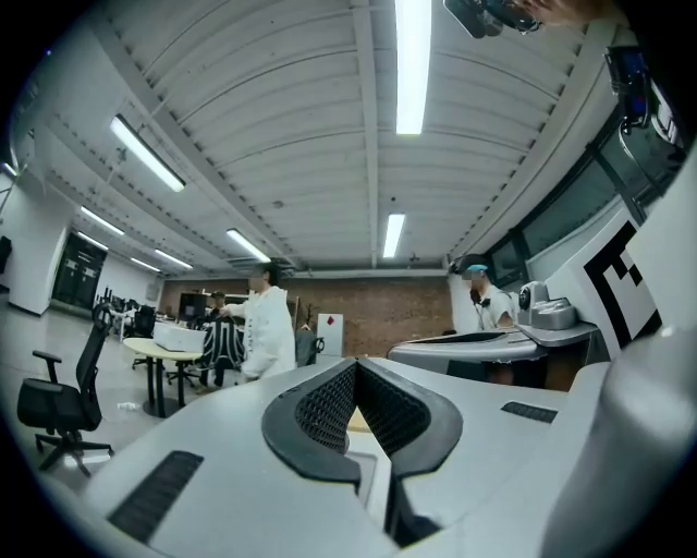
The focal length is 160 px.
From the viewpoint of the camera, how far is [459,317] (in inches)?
129.45

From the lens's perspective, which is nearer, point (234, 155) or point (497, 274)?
point (234, 155)

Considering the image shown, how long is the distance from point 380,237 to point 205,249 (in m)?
3.958

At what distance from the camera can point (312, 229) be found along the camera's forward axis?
112.23 inches

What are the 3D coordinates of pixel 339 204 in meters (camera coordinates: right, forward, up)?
(-0.204, 2.235, 1.029)

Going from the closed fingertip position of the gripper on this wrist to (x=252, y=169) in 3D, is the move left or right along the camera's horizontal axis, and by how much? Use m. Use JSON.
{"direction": "left", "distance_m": 1.219}

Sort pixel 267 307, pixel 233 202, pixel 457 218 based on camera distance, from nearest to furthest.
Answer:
pixel 267 307, pixel 233 202, pixel 457 218

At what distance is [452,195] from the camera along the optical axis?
191.2cm

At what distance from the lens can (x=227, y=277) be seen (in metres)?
4.523

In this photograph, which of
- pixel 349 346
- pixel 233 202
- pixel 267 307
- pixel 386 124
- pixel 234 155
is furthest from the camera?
pixel 349 346

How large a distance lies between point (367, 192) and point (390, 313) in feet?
8.948

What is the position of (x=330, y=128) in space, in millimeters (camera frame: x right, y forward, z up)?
(-213, 1214, 1374)

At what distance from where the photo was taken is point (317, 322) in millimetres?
3825

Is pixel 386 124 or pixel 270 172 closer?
pixel 386 124

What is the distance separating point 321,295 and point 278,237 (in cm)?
176.1

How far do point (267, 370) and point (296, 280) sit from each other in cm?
352.9

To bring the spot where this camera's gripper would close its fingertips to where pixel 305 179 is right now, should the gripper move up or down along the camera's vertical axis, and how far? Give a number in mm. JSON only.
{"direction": "up", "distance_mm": 1242}

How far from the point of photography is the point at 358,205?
2.249 metres

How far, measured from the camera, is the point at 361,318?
3.798 m

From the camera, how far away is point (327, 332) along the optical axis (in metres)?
3.214

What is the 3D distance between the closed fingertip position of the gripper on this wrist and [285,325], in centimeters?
107.1

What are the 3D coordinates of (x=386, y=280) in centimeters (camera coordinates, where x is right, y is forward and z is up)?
(80.3, 403.0, -10.1)

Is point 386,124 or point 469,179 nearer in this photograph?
point 386,124

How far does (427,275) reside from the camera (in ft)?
12.072

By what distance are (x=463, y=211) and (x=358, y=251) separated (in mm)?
2174

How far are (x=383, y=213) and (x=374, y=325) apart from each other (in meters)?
2.483

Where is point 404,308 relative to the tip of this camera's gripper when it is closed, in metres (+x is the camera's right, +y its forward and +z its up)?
(1.196, 3.660, -0.714)
